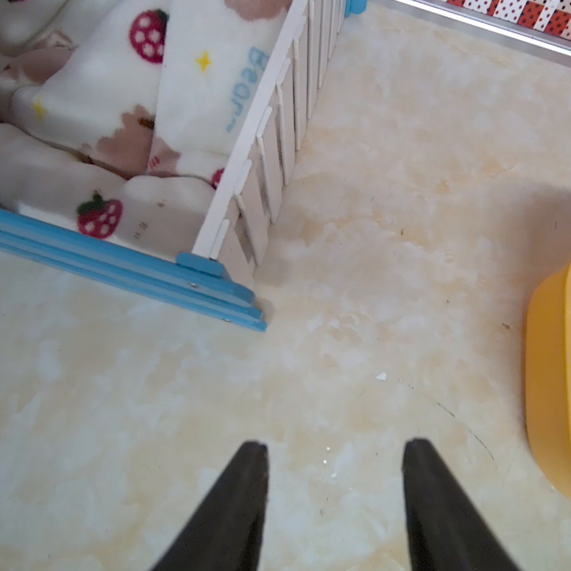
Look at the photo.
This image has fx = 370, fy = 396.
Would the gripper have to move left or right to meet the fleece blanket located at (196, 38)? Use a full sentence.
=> The fleece blanket located at (196, 38) lies to the gripper's left.
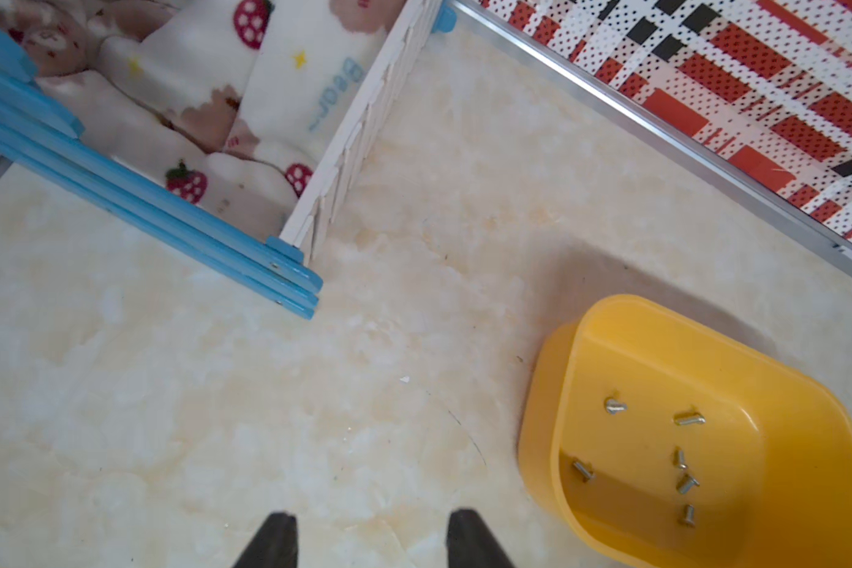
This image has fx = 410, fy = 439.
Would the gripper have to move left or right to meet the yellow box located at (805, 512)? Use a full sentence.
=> The yellow box located at (805, 512) lies to the gripper's right.
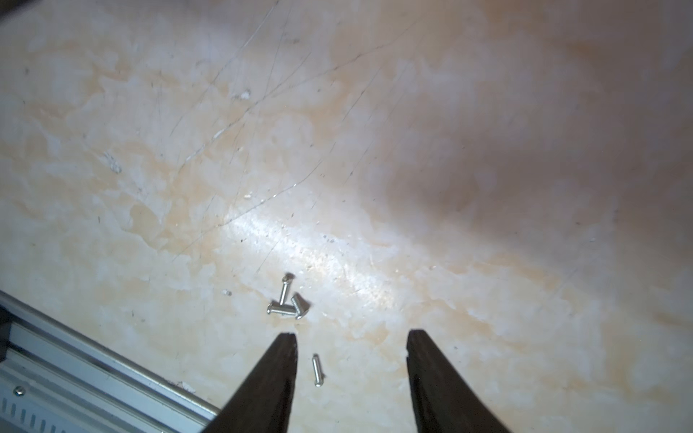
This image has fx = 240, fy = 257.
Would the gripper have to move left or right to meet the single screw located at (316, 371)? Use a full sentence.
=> The single screw located at (316, 371) lies to the gripper's left.
